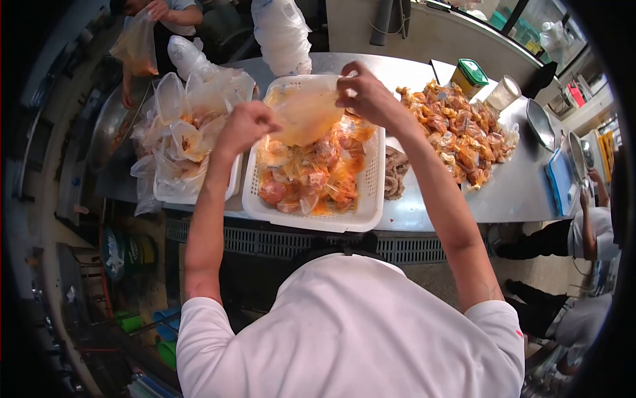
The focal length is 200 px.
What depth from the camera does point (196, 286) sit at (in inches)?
10.21

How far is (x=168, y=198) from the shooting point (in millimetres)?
517

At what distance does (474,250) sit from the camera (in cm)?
23.8

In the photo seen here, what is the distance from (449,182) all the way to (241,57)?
2134mm

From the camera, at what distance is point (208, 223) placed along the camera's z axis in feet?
0.98

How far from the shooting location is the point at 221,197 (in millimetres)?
318

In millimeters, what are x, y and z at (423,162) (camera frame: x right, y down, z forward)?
(155, -54, 268)

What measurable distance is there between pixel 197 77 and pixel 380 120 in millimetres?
608

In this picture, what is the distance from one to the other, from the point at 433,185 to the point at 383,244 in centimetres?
125.4

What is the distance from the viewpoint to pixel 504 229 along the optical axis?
1231 millimetres

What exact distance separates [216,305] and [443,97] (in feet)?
2.79

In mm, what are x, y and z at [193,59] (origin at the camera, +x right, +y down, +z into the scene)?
(-482, -540, 540)

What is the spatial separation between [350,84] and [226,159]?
226 mm

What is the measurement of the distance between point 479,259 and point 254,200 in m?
0.51

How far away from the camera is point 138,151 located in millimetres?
631

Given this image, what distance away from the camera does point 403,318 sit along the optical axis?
21.2 centimetres

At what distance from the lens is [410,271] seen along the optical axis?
141.0 centimetres

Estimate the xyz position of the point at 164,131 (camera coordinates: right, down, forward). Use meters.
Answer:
(-0.515, -0.225, 0.515)
